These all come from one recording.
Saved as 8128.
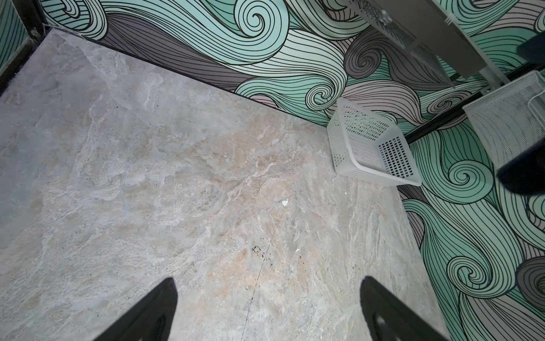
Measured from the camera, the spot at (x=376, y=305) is 3.2 inches away.
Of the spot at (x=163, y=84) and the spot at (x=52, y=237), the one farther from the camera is the spot at (x=163, y=84).
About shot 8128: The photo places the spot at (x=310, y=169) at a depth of 23.7 inches.
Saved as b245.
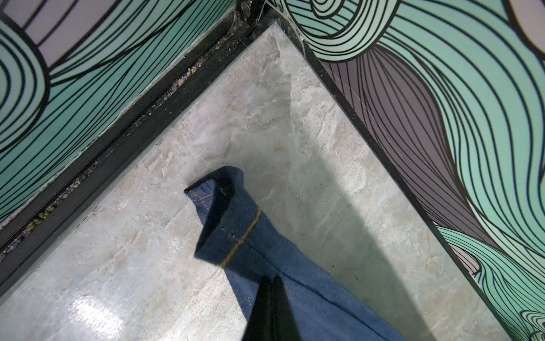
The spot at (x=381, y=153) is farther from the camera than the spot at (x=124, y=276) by 4.4 inches.
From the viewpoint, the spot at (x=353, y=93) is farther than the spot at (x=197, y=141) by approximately 2.5 inches.
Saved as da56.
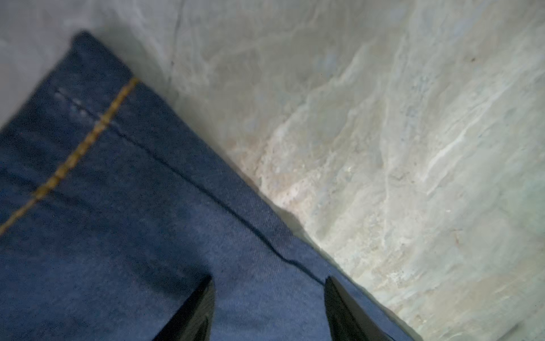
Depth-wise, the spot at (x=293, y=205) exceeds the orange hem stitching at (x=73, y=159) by 1.2 inches.
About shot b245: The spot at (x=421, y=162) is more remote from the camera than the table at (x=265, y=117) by 2.1 inches.
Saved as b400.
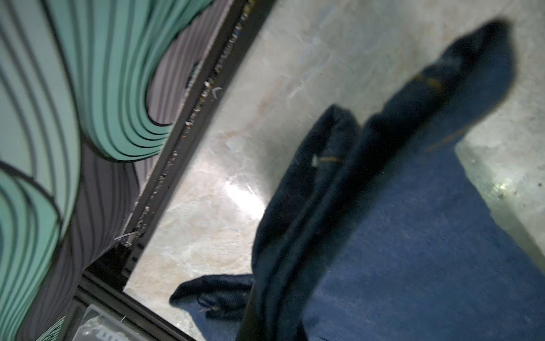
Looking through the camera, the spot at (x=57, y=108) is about 4.6 inches away.
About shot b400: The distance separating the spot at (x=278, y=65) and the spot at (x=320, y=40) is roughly 1.4 inches.
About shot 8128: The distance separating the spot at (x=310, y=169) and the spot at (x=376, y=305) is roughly 20.9 inches.
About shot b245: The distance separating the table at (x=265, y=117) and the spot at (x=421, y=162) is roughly 9.1 inches.
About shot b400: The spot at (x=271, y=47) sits 6.0 inches from the camera.
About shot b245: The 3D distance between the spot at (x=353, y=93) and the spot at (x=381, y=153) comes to 3.8 inches.
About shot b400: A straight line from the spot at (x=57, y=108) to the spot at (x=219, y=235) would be 6.5 inches long.
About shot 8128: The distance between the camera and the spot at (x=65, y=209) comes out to 12.0 inches.
